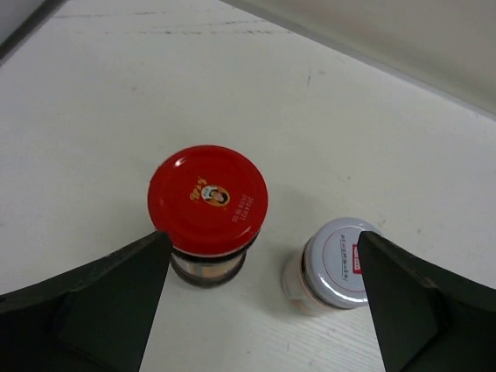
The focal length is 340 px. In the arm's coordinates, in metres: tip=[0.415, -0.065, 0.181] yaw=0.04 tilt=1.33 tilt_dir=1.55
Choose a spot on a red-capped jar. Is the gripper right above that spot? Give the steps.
Red-capped jar: pixel (206, 193)
Where the gripper would land: (225, 300)
Offset right in the picture ≈ -0.026 m
Offset up in the picture ≈ 0.036 m
Picture right, in the arm's axes = (cos(yaw), sin(yaw)) = (cos(0.04), sin(0.04)) = (0.999, 0.040)
Picture up, in the arm's axes = (-sin(yaw), cos(yaw)) = (-0.040, 0.999)
Move = offset right × picture right + offset up × picture up = -0.026 × (0.999, 0.040) + 0.036 × (-0.040, 0.999) = (-0.027, 0.035) m
Goal = tip + move = (0.415, -0.065) + (-0.027, 0.035) = (0.388, -0.030) m
Length of the move = √((-0.027)² + 0.035²) = 0.044 m
Lined up (within 0.02 m)? 0.044 ≥ 0.02, so no
